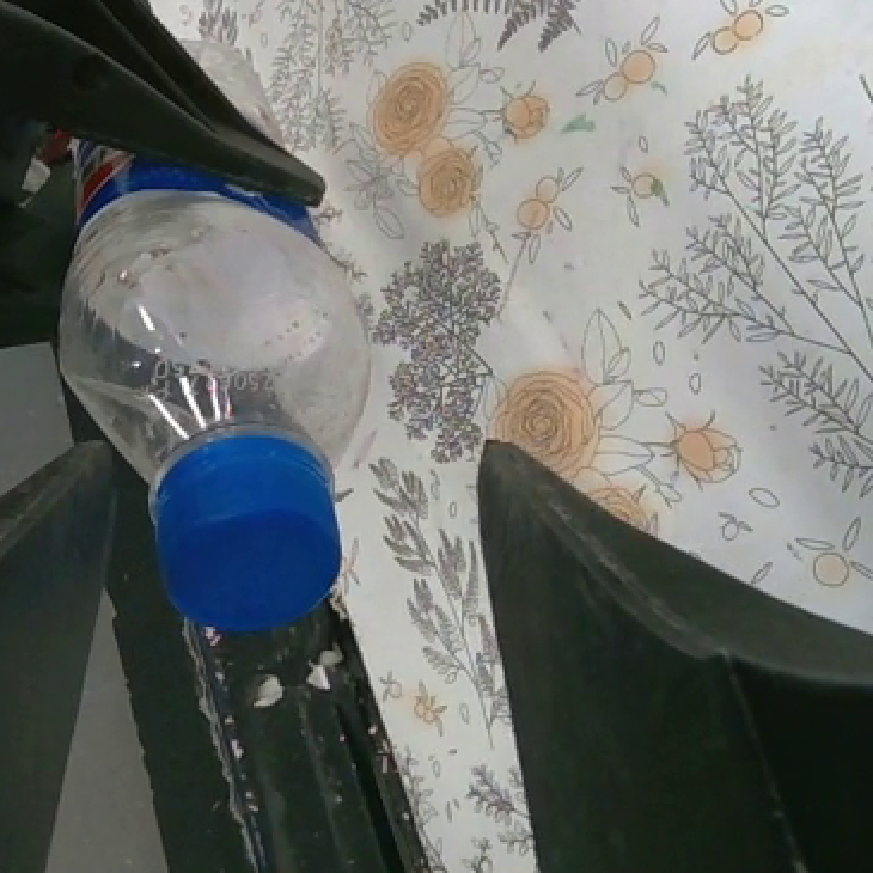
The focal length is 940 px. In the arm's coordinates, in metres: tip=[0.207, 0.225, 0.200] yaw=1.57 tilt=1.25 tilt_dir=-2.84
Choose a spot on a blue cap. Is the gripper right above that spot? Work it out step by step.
Blue cap: at (247, 534)
Where the gripper would land: (296, 461)
Gap right in the picture ≈ -0.007 m
Gap up in the picture ≈ -0.012 m
Picture right, in the arm's axes = (cos(yaw), sin(yaw)) = (cos(1.57), sin(1.57)) = (0.001, 1.000)
Picture up, in the arm's axes = (-sin(yaw), cos(yaw)) = (-1.000, 0.001)
Move = gap right × picture right + gap up × picture up = -0.007 × (0.001, 1.000) + (-0.012) × (-1.000, 0.001) = (0.012, -0.007) m
Goal = tip + move = (0.207, 0.225) + (0.012, -0.007) = (0.219, 0.218) m
Length of the move = √(0.012² + (-0.007)²) = 0.014 m
Lined up (within 0.02 m)? 0.014 < 0.02, so yes
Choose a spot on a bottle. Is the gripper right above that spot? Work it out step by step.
Bottle: at (211, 324)
Where the gripper would land: (296, 461)
Gap right in the picture ≈ -0.025 m
Gap up in the picture ≈ 0.028 m
Picture right, in the arm's axes = (cos(yaw), sin(yaw)) = (cos(1.57), sin(1.57)) = (0.001, 1.000)
Picture up, in the arm's axes = (-sin(yaw), cos(yaw)) = (-1.000, 0.001)
Move = gap right × picture right + gap up × picture up = -0.025 × (0.001, 1.000) + 0.028 × (-1.000, 0.001) = (-0.028, -0.025) m
Goal = tip + move = (0.207, 0.225) + (-0.028, -0.025) = (0.179, 0.200) m
Length of the move = √((-0.028)² + (-0.025)²) = 0.038 m
Lined up (within 0.02 m)? 0.038 ≥ 0.02, so no
